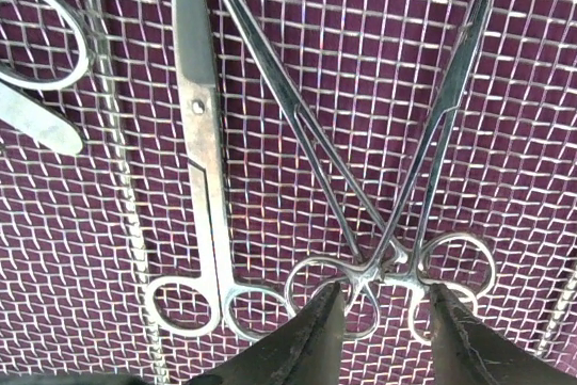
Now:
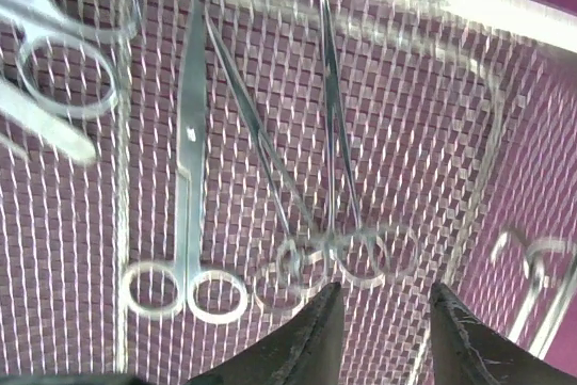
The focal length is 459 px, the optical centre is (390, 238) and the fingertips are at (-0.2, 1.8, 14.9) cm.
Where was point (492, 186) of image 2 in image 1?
out of view
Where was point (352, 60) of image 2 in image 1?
out of view
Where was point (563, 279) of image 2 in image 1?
out of view
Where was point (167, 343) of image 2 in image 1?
[210, 363]
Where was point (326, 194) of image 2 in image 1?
[396, 179]
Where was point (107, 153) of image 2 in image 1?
[98, 143]
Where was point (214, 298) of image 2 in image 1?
[257, 318]
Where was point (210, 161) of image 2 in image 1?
[229, 142]
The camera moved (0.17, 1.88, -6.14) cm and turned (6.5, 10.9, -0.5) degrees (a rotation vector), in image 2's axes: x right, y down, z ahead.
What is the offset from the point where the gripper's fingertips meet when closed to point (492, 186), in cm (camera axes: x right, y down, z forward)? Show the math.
In image 1: out of view, so can't triangulate
Depth by eye ≈ 21.3 cm
Right of the camera = (x - centre x) · depth / focal length = (492 - 390) · 21.3 / 459 = 4.7 cm
Down from the camera = (y - centre y) · depth / focal length = (186 - 238) · 21.3 / 459 = -2.4 cm
Offset = (right, down, depth) - fingertips = (4.7, -2.4, 21.3) - (-0.2, 1.8, 14.9) = (4.9, -4.2, 6.4) cm
Is that point where the fingertips would close? no
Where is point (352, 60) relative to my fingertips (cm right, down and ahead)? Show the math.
In image 1: out of view, so can't triangulate
Depth by eye ≈ 17.9 cm
Right of the camera = (x - centre x) · depth / focal length = (352 - 390) · 17.9 / 459 = -1.5 cm
Down from the camera = (y - centre y) · depth / focal length = (60 - 238) · 17.9 / 459 = -6.9 cm
Offset = (right, down, depth) - fingertips = (-1.5, -6.9, 17.9) - (-0.2, 1.8, 14.9) = (-1.3, -8.7, 3.0) cm
Is that point where the fingertips would close? no
